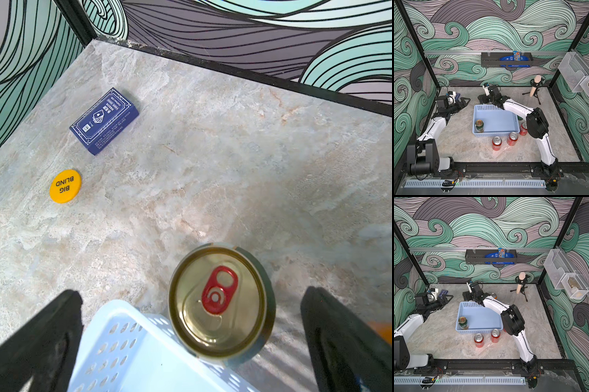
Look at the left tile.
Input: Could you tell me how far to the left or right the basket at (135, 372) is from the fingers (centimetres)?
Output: 4.9 centimetres left
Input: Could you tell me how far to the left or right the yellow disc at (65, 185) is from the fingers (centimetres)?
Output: 18.4 centimetres left
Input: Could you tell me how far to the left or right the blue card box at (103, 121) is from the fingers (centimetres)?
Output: 13.2 centimetres left
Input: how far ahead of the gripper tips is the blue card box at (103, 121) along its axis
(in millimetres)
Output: approximately 309 millimetres
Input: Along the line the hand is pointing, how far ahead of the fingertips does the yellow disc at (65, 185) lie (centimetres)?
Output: approximately 25.6 centimetres
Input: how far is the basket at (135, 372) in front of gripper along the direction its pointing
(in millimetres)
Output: approximately 64 millimetres
